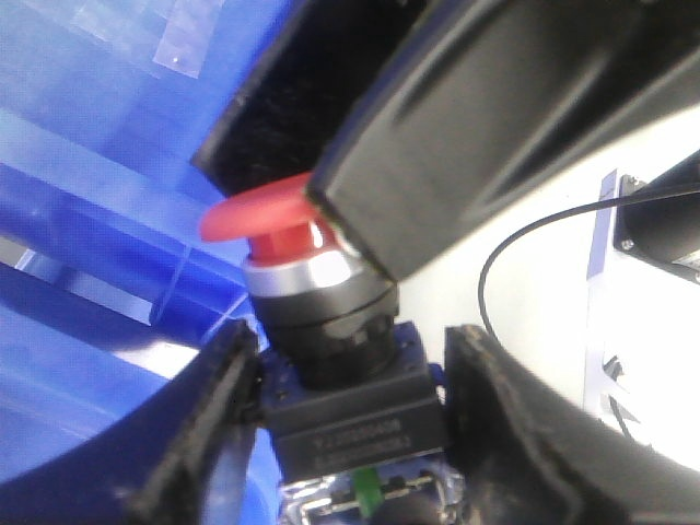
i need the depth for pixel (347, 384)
Its depth is about 9.5 centimetres.

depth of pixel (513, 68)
The camera is 9.1 centimetres from pixel (513, 68).

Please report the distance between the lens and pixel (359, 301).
9.9 centimetres from the camera.

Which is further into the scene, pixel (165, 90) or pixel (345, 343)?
I'd go with pixel (165, 90).

